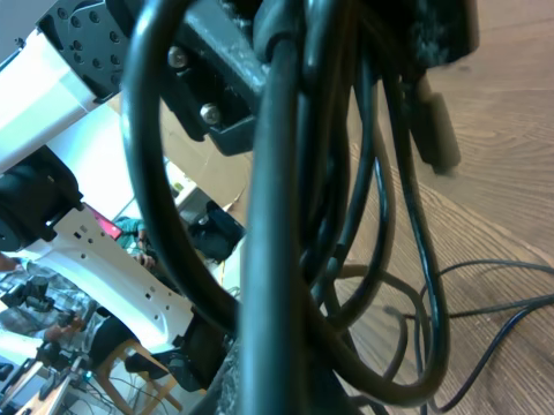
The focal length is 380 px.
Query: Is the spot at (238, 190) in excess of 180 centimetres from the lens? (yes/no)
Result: No.
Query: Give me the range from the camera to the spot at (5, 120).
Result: 28.7 centimetres.
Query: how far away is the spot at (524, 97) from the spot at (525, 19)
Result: 30.3 centimetres.
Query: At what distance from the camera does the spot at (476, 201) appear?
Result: 47.9 centimetres.
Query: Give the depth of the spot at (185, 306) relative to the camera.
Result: 46.9 centimetres.
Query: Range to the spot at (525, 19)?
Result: 73.1 centimetres.
